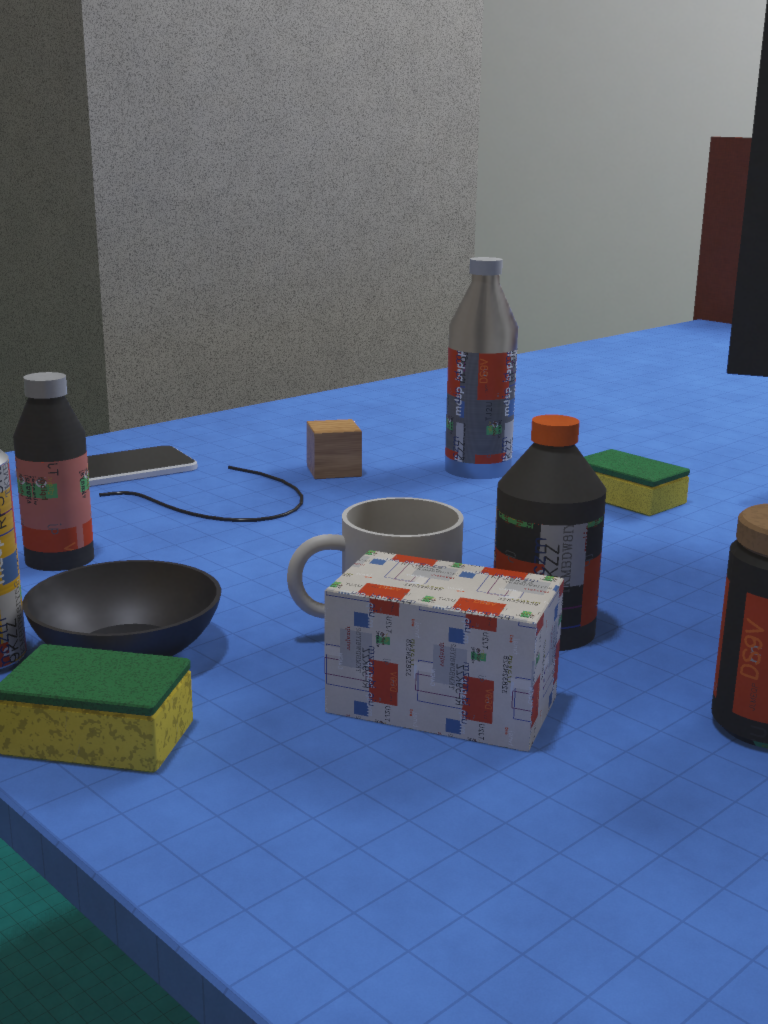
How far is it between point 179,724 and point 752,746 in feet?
1.030

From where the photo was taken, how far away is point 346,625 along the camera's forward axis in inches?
25.45

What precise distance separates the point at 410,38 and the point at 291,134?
0.967ft

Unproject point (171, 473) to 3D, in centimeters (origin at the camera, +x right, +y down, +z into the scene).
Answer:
(-20.2, -3.7, 110.6)

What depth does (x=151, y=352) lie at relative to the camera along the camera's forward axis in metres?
1.710

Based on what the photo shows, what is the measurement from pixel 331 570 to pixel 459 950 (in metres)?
0.428

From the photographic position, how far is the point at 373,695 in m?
0.654

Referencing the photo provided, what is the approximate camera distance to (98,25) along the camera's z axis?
5.028ft

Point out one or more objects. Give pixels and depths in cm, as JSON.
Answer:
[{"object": "bottle", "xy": [481, 377], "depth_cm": 107.4}]

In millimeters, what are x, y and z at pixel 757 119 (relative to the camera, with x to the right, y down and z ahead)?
(292, -307, 910)

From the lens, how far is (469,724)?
2.091 feet

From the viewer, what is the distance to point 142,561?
786 mm

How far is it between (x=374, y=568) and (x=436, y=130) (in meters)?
1.494

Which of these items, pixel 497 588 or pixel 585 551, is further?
pixel 585 551

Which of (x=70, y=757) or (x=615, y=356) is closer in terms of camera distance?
(x=70, y=757)

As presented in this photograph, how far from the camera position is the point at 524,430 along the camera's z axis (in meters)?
1.281

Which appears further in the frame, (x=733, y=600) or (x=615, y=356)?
(x=615, y=356)

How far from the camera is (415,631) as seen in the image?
0.632 m
